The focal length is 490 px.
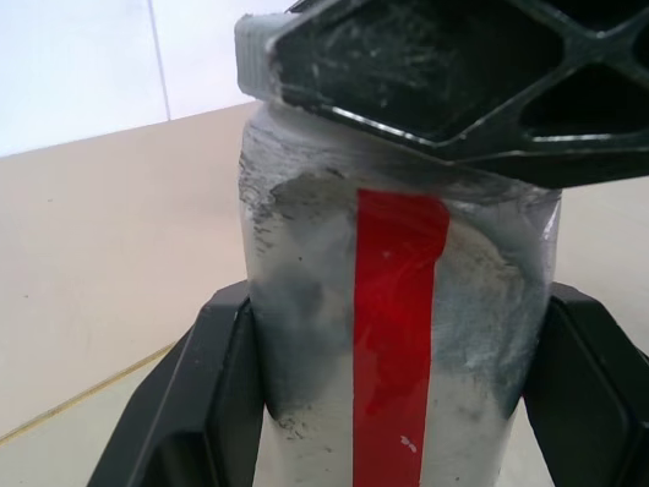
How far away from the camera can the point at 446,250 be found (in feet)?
0.212

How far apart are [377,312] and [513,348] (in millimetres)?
23

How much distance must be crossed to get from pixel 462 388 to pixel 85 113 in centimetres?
62.1

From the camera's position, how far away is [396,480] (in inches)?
3.16

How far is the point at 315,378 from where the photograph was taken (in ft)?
0.252

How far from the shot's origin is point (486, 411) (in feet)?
0.255

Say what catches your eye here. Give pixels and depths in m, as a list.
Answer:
- jar (397, 373): 0.072 m

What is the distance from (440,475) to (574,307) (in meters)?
0.036

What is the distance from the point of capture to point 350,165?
2.48 inches

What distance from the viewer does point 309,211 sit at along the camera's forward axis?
0.067 metres

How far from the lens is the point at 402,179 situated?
6.2 cm

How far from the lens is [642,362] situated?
64 mm

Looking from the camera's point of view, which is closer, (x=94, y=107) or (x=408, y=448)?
(x=408, y=448)

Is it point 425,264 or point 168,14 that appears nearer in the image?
point 425,264

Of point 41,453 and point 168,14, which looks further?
point 168,14

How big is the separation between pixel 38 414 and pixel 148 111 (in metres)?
0.495

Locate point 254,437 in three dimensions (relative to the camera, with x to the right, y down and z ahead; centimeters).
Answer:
(-1.2, 3.3, 8.1)

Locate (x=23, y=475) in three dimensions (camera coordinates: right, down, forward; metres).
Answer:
(-0.123, 0.095, 0.197)
